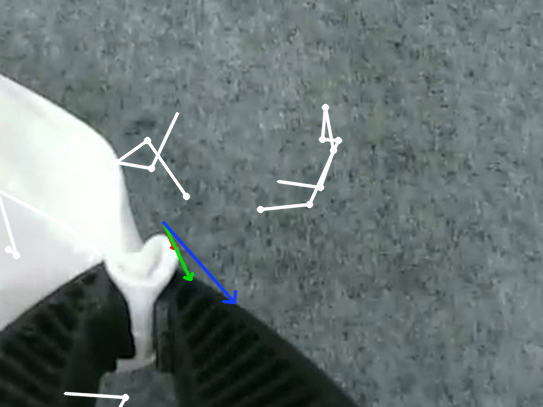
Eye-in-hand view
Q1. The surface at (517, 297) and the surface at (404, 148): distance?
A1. 51 millimeters.

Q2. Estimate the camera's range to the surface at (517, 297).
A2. 203 millimeters.

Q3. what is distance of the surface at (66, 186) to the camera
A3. 145 millimeters.

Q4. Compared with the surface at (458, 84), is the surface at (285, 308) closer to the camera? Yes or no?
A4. Yes.

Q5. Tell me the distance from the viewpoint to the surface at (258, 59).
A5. 194 millimeters.

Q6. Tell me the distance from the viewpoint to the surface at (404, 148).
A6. 204 millimeters.

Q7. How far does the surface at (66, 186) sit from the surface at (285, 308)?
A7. 64 millimeters.

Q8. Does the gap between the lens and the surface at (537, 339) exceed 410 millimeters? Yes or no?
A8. No.

